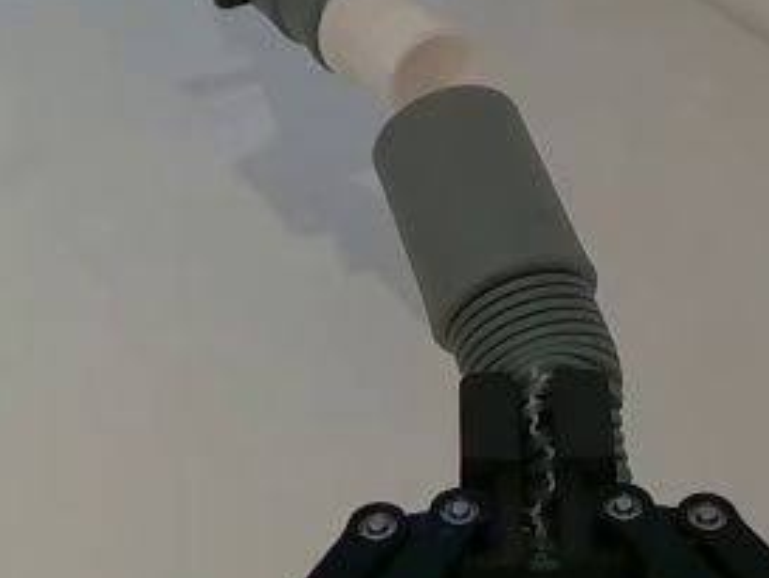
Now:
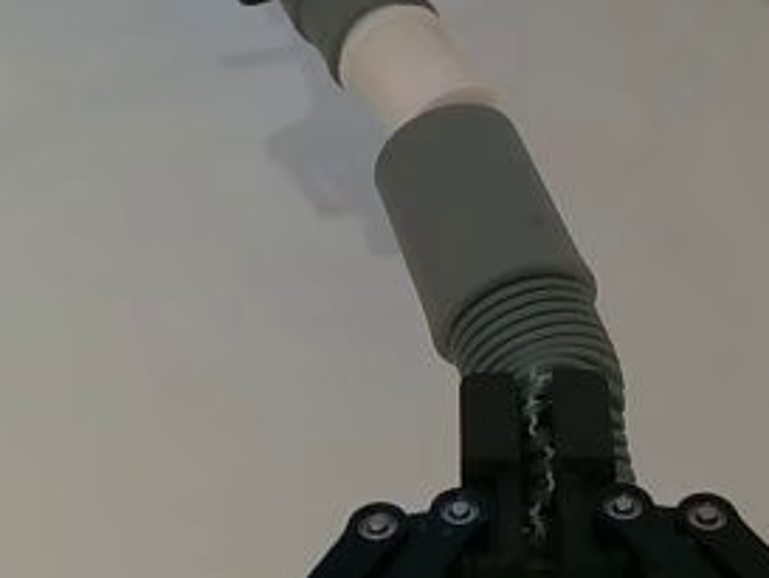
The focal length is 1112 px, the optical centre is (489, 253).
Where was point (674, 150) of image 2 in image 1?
[673, 183]
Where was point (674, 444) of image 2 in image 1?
[677, 473]
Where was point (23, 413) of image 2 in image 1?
[22, 438]
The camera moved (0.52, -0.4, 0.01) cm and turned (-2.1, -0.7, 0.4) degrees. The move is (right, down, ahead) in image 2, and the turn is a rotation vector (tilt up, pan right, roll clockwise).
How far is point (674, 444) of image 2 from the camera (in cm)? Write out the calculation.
Match in image 1: (677, 473)
Lens distortion: small
Without the rotation = (677, 473) rotated by (2.1, 0.7, -0.4) degrees = (691, 430)
Shift in x = 691 - 674 = 17 px
Pixels from centre = 691 - 489 = 202 px
Depth = (focal length * move right - pixels from centre * move ahead) / shift = (1112 * 0.52 - 202 * 0.01) / 17 = (578.24 - 2.02) / 17 = 576.22 / 17 = 33.9 cm
